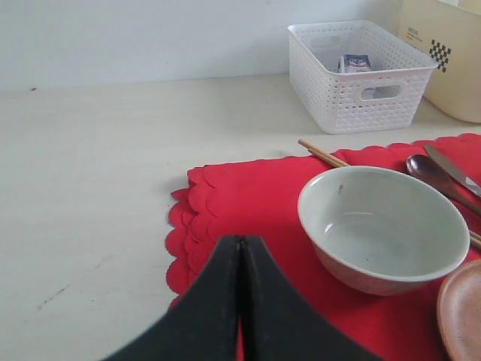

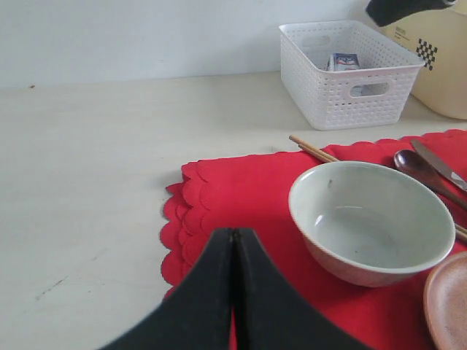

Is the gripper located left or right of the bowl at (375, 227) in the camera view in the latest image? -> Left
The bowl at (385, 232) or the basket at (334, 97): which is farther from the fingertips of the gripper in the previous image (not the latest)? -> The basket
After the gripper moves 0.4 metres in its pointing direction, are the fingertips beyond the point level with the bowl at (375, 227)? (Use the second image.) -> Yes
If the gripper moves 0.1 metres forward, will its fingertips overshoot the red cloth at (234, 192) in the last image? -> No
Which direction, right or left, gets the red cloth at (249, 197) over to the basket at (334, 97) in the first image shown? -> Right
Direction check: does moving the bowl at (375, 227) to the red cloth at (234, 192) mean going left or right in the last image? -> Left
